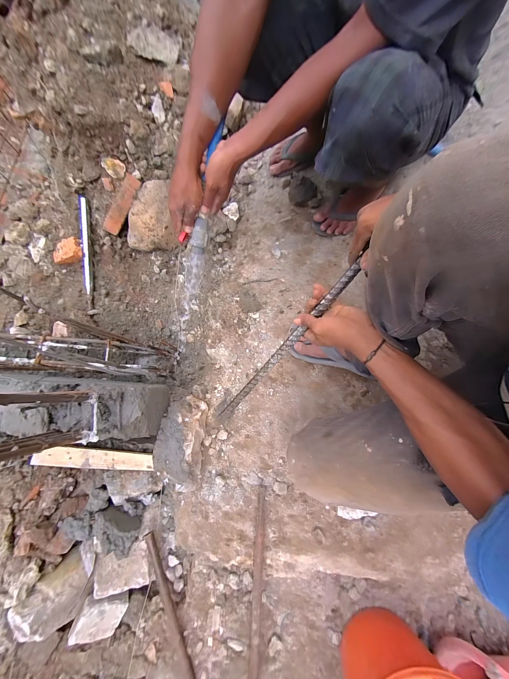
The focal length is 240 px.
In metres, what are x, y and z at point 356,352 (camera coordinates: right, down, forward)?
(0.158, 0.020, 0.370)

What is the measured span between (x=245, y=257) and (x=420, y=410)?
62.8cm

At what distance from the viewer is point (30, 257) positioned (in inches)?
34.29

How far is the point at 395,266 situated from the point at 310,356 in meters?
0.45

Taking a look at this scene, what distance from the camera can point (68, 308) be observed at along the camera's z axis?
841 millimetres

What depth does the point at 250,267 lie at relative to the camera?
758 mm

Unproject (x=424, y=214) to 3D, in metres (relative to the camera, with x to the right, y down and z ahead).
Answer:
(0.123, -0.091, 0.172)

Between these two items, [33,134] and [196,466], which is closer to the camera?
[196,466]

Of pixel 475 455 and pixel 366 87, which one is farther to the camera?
pixel 366 87

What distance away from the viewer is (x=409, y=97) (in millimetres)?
348

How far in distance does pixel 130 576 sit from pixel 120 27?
150.9 centimetres

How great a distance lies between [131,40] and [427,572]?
1636 millimetres

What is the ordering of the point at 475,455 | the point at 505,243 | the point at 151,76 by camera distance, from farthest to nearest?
the point at 151,76, the point at 475,455, the point at 505,243

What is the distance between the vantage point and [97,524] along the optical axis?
59.2 centimetres

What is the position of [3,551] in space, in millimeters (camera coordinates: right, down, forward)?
(-581, 491, 552)

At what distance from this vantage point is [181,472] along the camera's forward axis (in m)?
0.57

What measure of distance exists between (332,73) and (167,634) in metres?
1.22

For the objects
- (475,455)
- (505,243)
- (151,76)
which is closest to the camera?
(505,243)

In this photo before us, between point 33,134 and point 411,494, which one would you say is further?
point 33,134

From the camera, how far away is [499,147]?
0.15 meters

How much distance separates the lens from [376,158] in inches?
15.98

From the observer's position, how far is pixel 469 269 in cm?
16.4

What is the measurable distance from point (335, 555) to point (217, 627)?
34.7 centimetres
